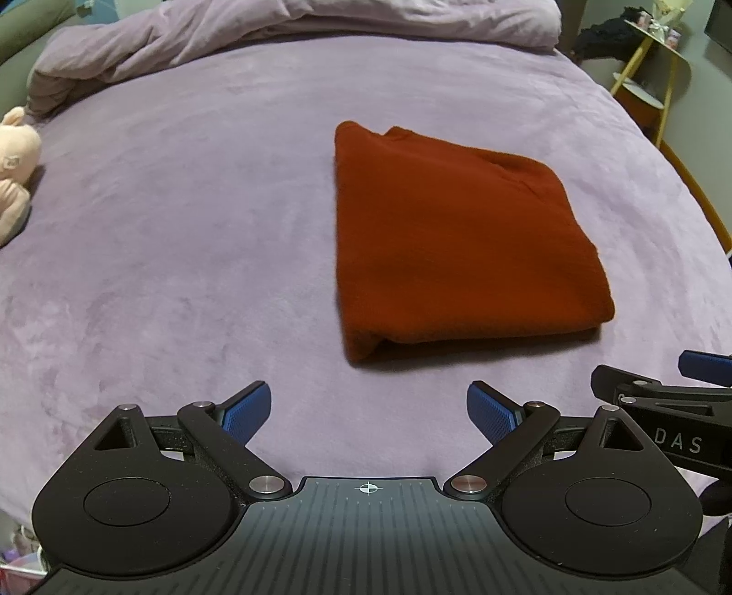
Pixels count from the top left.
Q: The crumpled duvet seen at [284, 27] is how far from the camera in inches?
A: 23.9 inches
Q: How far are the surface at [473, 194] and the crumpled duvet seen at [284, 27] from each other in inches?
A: 28.4 inches
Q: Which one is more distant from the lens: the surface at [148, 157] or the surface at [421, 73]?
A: the surface at [421, 73]
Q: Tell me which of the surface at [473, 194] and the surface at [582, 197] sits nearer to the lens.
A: the surface at [473, 194]
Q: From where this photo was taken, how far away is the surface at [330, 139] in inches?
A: 15.3 inches
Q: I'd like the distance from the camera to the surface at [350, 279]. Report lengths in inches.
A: 9.4 inches
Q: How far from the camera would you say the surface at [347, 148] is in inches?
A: 12.2 inches
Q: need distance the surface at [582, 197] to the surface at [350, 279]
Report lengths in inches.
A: 12.5 inches
